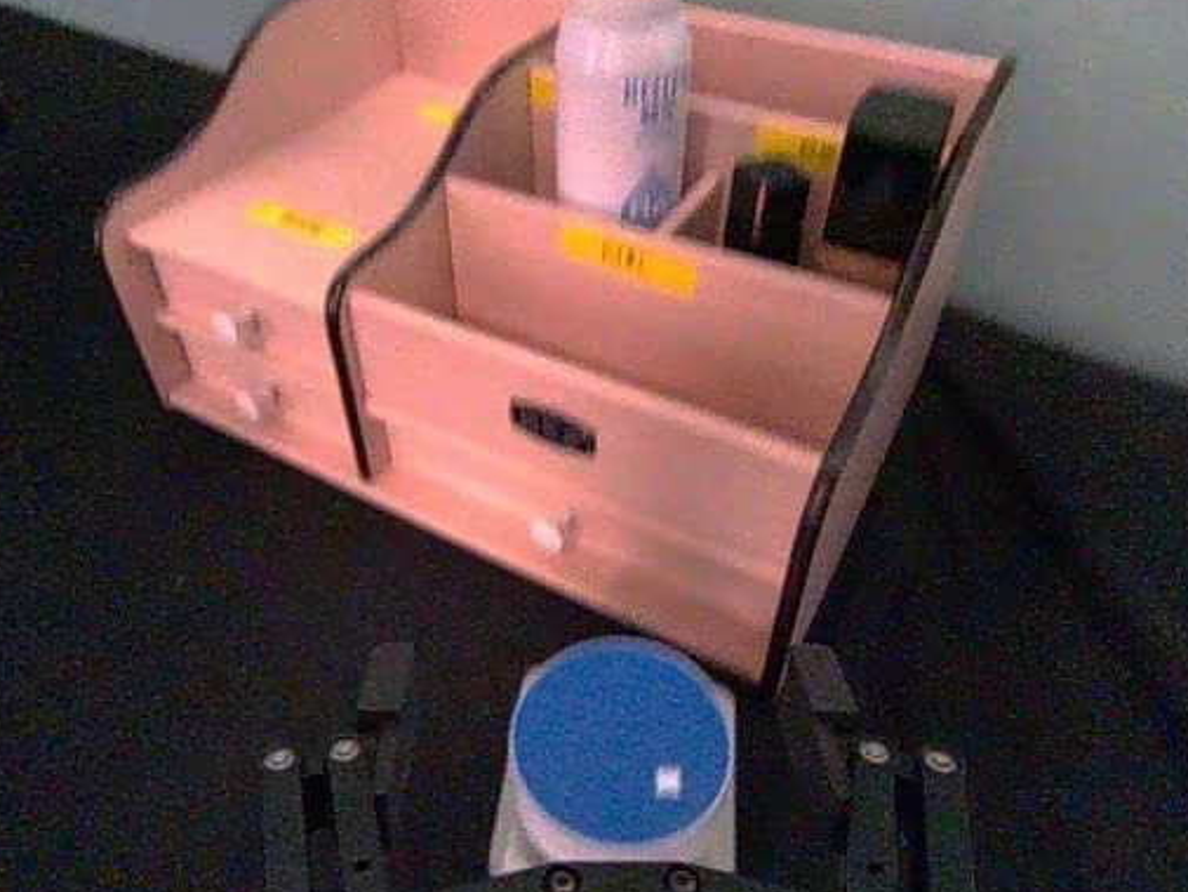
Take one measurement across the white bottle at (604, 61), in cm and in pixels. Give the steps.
Real size ≈ 4.1 cm
Opposite edges: (556, 61), (688, 61)
Size in pixels = 688 − 556 = 132 px
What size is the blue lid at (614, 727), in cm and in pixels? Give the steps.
Real size ≈ 4.8 cm
Opposite edges: (580, 644), (660, 838)
Size in pixels = √((660 − 580)² + (838 − 644)²) = 210 px
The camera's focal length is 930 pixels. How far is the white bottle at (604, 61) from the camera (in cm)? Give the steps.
Depth = focal length × real size / size in pixels = 930 × 4.1 / 132 = 28.9 cm
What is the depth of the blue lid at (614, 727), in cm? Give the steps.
Depth = focal length × real size / size in pixels = 930 × 4.8 / 210 = 21.3 cm
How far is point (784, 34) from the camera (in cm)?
35.2
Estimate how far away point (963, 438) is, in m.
0.37
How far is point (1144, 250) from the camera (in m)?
0.39
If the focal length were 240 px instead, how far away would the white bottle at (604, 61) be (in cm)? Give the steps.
Depth = focal length × real size / size in pixels = 240 × 4.1 / 132 = 7.5 cm
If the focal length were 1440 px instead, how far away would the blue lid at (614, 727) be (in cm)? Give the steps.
Depth = focal length × real size / size in pixels = 1440 × 4.8 / 210 = 32.9 cm
